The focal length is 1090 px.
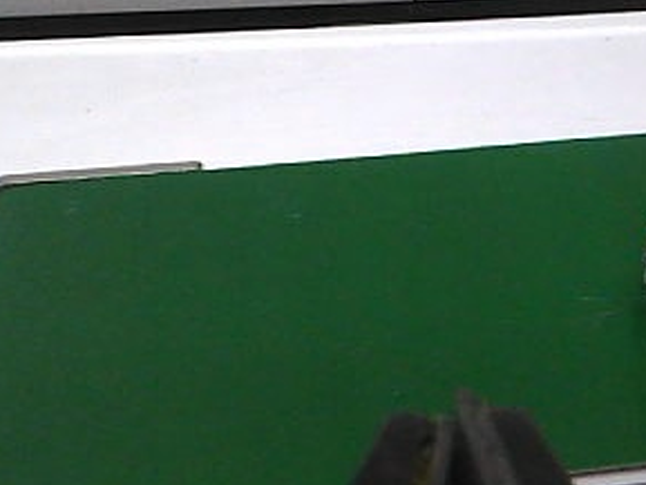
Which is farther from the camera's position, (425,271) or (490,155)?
(490,155)

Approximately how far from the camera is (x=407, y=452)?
0.10m

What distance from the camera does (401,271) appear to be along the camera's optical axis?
1.258ft

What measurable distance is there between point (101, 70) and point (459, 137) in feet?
0.62

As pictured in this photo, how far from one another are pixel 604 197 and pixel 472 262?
6.1 centimetres

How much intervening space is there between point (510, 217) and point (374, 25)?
0.23 meters

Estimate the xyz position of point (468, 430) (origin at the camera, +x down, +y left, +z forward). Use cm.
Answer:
(1.9, -1.5, 11.0)

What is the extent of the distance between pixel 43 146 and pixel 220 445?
0.25 metres

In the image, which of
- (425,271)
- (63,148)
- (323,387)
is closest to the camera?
(323,387)

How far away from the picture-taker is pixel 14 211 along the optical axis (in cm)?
41.2

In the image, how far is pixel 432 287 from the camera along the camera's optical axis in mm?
378

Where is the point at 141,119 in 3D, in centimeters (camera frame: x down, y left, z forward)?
(-6.0, 8.8, 55.2)

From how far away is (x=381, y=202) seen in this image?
40.7 cm

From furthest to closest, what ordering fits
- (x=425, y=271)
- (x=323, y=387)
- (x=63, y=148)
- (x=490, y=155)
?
(x=63, y=148)
(x=490, y=155)
(x=425, y=271)
(x=323, y=387)

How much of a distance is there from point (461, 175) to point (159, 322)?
0.413 ft

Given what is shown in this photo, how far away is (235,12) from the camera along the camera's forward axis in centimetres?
60.1

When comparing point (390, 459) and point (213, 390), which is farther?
point (213, 390)

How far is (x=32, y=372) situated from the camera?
0.36 meters

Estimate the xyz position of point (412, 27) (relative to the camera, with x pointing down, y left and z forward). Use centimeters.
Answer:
(-11.8, -4.9, 59.8)

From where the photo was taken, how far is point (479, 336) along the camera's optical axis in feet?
1.19

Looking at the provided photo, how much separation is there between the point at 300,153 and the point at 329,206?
129mm

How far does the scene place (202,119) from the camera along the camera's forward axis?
55.1 cm
